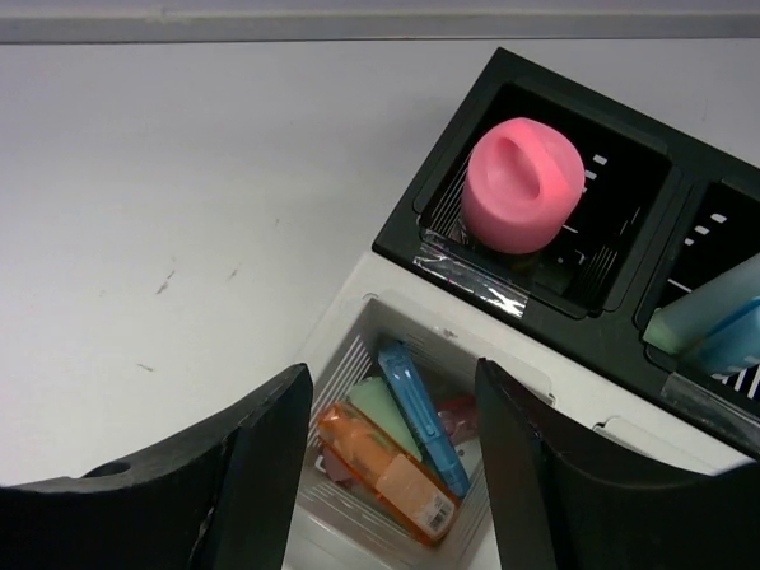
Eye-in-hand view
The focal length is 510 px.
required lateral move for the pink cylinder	right
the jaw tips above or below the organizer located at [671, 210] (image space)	below
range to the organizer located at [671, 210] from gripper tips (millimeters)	127
